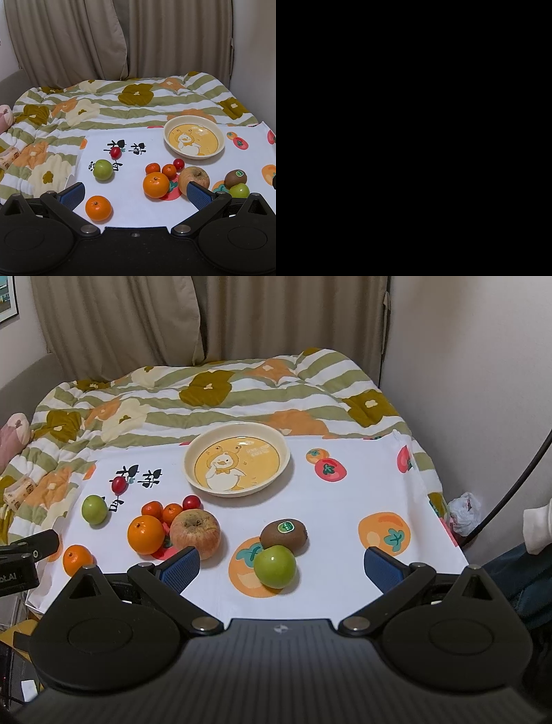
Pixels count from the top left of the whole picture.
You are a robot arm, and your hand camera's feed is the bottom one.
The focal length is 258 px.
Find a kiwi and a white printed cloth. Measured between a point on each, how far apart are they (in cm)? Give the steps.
Kiwi: at (283, 534), depth ≈ 33.9 cm
White printed cloth: at (345, 503), depth ≈ 41.9 cm
Offset across the image ≈ 11.0 cm
Depth offset = 41.9 - 33.9 = 8.0 cm
Straight-line distance = √(offset across the image² + depth offset²) = √(11.0² + 8.0²) = 13.6 cm
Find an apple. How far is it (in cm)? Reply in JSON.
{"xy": [195, 533], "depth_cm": 31.5}
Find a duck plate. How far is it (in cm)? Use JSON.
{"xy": [237, 464], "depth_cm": 48.1}
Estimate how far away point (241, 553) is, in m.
0.36
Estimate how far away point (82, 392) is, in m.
1.10
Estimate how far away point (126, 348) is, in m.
1.19
